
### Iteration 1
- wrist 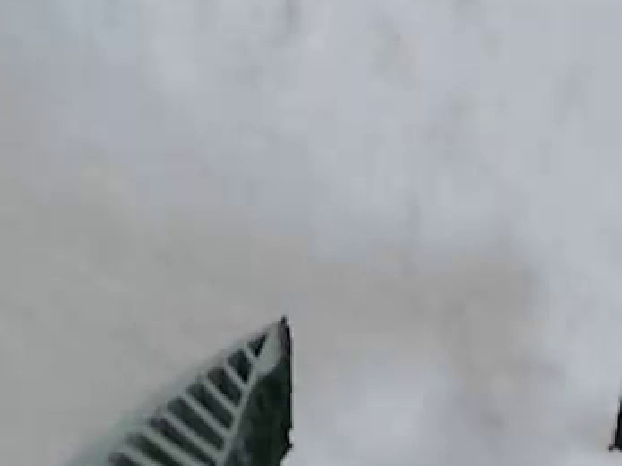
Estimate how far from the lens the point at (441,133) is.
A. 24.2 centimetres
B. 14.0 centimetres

B

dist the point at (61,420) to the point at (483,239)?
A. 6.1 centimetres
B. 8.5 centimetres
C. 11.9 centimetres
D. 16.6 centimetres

B


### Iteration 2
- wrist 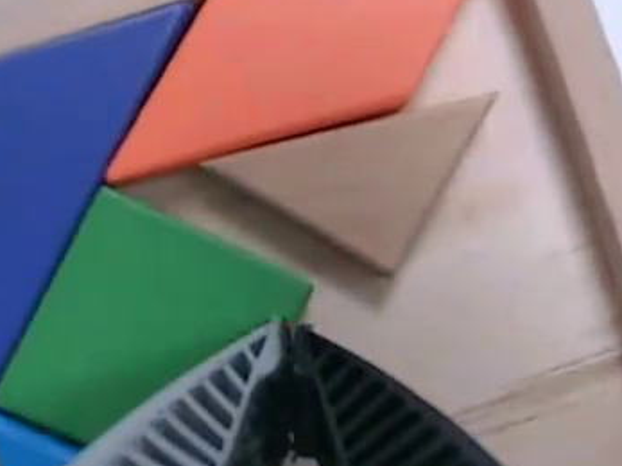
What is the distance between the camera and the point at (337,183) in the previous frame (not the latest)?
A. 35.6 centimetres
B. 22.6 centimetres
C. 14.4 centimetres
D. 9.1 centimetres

C

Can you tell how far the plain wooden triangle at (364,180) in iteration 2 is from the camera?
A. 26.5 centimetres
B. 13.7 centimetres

B

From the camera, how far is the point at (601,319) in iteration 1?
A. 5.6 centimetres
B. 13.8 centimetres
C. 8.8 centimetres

B

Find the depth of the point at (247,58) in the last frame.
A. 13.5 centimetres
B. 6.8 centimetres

A

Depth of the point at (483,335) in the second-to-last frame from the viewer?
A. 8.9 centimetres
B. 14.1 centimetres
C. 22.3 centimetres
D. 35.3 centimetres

B

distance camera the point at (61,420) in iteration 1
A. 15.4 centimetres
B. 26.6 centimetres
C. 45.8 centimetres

A

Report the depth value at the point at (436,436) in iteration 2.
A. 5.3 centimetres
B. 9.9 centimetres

B

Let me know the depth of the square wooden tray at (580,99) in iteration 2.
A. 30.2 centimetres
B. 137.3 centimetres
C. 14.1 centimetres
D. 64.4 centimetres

C

